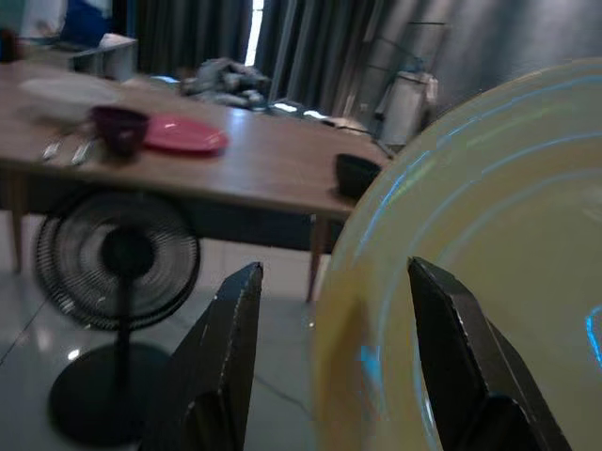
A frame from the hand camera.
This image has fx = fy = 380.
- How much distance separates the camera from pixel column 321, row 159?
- Close to 34.7 in.
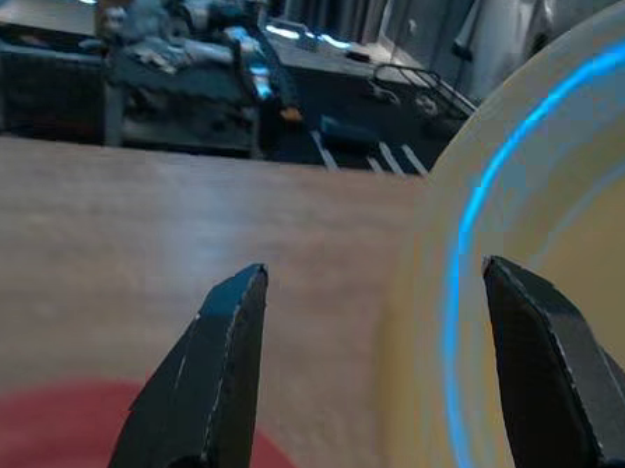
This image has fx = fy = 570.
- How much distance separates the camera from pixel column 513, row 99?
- Close to 5.5 in.
